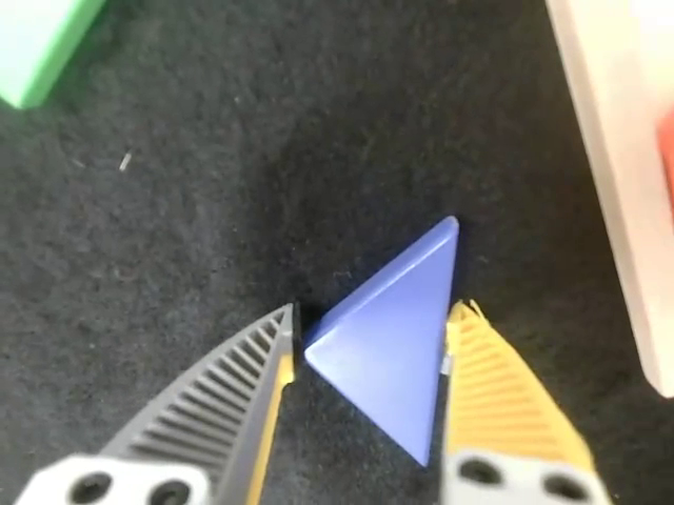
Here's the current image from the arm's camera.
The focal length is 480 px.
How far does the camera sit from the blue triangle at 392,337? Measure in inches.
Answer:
about 4.5 in
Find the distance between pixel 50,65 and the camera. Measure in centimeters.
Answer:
about 9.0 cm
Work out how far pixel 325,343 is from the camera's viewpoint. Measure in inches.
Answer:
about 4.6 in
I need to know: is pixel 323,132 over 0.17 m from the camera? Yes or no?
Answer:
no
